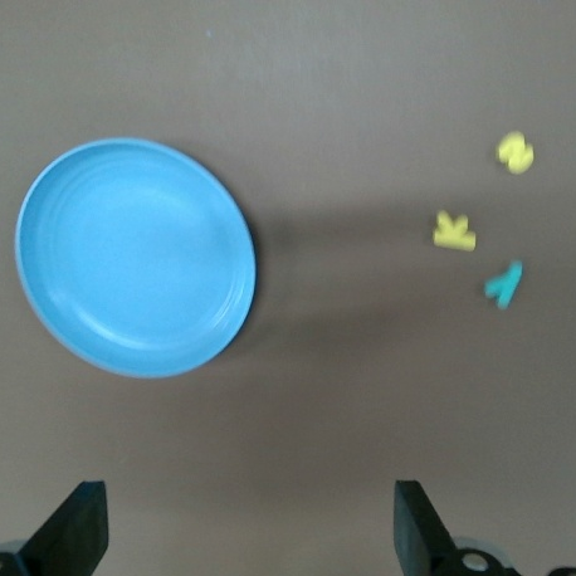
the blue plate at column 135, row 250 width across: 19.7 cm
